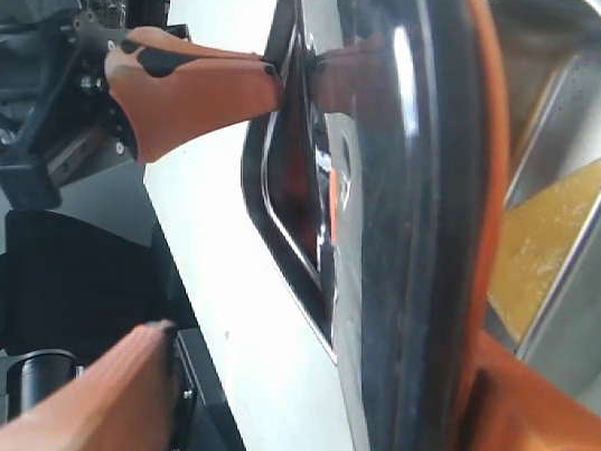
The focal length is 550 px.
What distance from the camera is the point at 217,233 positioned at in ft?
1.846

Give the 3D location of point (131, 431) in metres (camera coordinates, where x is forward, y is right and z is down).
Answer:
(0.094, -0.028, 0.034)

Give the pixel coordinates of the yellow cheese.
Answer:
(547,250)

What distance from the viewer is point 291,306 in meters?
0.392

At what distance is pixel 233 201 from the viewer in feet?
1.712

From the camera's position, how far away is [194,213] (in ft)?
2.124

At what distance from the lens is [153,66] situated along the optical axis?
254mm

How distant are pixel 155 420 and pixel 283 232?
0.200 m

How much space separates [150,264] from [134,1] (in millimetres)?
934

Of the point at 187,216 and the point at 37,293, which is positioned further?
the point at 37,293

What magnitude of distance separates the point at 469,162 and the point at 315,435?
1.032 ft

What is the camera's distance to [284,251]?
0.941 feet

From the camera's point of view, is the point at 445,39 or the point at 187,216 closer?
the point at 445,39

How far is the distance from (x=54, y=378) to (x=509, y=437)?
1.713ft

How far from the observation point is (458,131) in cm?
6.8

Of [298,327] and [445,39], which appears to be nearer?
[445,39]

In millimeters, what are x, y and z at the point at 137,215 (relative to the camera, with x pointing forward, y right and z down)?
(1644, -483, -30)

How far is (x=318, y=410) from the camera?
348mm
